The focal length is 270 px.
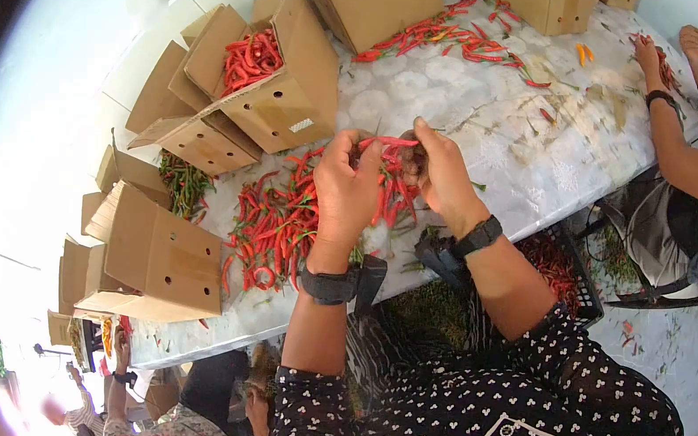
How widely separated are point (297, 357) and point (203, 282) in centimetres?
25.5

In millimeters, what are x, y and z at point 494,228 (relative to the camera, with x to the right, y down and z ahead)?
(166, 12, 279)

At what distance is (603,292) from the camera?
707 mm

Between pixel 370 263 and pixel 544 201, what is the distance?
25.9 cm

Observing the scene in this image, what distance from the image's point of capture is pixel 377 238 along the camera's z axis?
39.0 cm

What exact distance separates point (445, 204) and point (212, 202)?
0.490 m

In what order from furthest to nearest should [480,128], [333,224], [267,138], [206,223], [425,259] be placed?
[206,223], [267,138], [480,128], [425,259], [333,224]

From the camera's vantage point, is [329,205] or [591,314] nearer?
[329,205]

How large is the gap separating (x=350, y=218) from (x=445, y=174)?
116 millimetres

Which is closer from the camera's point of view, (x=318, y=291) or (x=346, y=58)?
(x=318, y=291)

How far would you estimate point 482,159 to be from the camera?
363mm

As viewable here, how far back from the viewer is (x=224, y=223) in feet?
1.685

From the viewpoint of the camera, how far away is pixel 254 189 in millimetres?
493

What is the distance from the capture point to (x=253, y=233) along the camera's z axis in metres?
0.468

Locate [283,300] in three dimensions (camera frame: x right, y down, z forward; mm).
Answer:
(-107, 130, 412)

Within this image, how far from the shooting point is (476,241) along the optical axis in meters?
0.284

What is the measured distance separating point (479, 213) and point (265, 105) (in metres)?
0.347

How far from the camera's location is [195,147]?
0.451 meters

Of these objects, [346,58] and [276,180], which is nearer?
[276,180]

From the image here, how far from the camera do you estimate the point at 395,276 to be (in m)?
0.365

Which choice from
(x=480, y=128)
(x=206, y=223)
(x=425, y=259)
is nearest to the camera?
(x=425, y=259)

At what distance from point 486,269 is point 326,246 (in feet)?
0.606

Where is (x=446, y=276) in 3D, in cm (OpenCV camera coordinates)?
(11.9, 7.2, 31.2)
